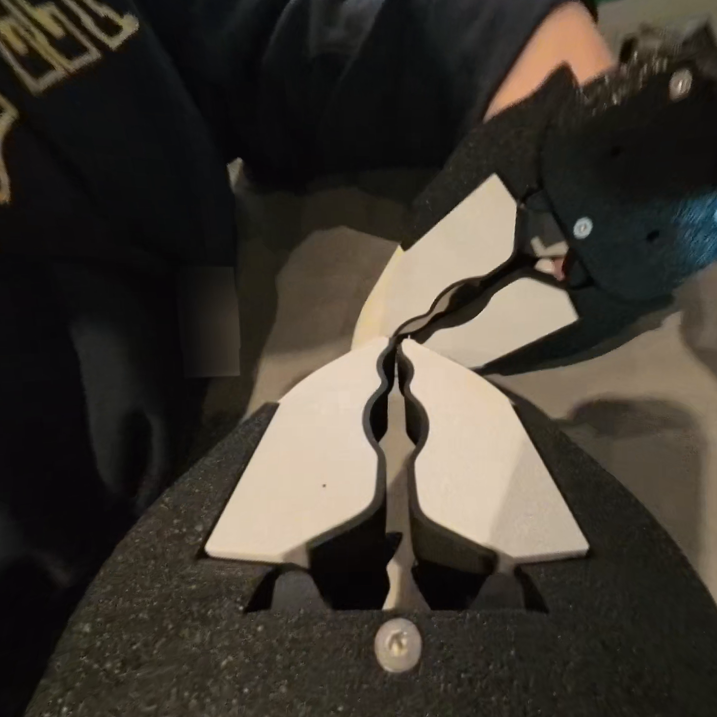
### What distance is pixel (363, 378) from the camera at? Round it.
10 centimeters

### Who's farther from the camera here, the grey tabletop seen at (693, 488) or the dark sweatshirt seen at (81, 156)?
The dark sweatshirt

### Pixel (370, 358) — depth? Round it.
11 centimeters

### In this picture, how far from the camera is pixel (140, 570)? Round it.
6 centimeters

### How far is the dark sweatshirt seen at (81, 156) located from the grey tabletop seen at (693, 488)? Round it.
27 centimeters

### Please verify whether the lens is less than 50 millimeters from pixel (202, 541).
No

